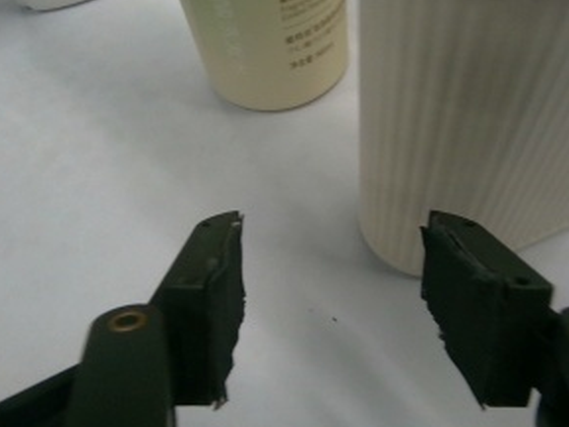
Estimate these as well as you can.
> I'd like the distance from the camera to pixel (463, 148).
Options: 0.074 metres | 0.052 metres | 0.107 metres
0.107 metres
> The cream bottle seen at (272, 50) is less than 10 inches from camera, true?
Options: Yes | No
Yes
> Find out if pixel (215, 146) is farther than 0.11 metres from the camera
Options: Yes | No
Yes
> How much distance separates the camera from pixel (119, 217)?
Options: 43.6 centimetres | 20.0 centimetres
20.0 centimetres
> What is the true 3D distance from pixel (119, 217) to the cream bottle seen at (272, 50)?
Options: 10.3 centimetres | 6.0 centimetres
10.3 centimetres
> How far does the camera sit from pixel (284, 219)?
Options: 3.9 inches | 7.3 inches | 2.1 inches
7.3 inches
